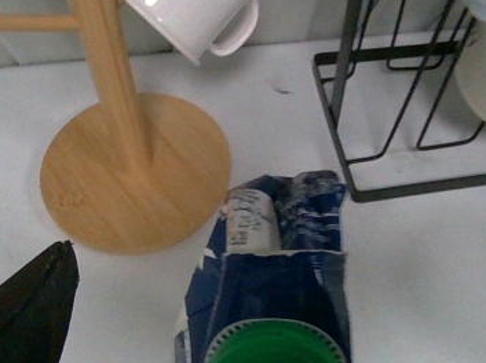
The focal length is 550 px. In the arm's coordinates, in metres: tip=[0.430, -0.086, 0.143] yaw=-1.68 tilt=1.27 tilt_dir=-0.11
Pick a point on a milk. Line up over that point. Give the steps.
Milk: pixel (267, 263)
Where the gripper would land: (281, 283)
Offset right in the image ≈ -0.003 m
Offset up in the image ≈ 0.006 m
Image right, in the arm's axes = (cos(yaw), sin(yaw)) = (cos(-1.68), sin(-1.68)) = (-0.109, -0.994)
Image up, in the arm's axes = (-sin(yaw), cos(yaw)) = (0.994, -0.109)
Move = offset right * image right + offset up * image up = -0.003 * (-0.109, -0.994) + 0.006 * (0.994, -0.109) = (0.006, 0.002) m
Goal = tip + move = (0.430, -0.086) + (0.006, 0.002) = (0.436, -0.084) m
Distance to move = sqrt(0.006^2 + 0.002^2) = 0.006 m
Lined up already (within 0.02 m)? 0.006 < 0.02, so yes
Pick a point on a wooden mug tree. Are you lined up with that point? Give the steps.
Wooden mug tree: pixel (105, 57)
Where the gripper would land: (281, 283)
Offset right in the image ≈ -0.075 m
Offset up in the image ≈ 0.161 m
Image right, in the arm's axes = (cos(yaw), sin(yaw)) = (cos(-1.68), sin(-1.68)) = (-0.109, -0.994)
Image up, in the arm's axes = (-sin(yaw), cos(yaw)) = (0.994, -0.109)
Move = offset right * image right + offset up * image up = -0.075 * (-0.109, -0.994) + 0.161 * (0.994, -0.109) = (0.168, 0.057) m
Goal = tip + move = (0.430, -0.086) + (0.168, 0.057) = (0.598, -0.029) m
Distance to move = sqrt(0.168^2 + 0.057^2) = 0.177 m
Lined up (within 0.02 m)? 0.177 >= 0.02, so no
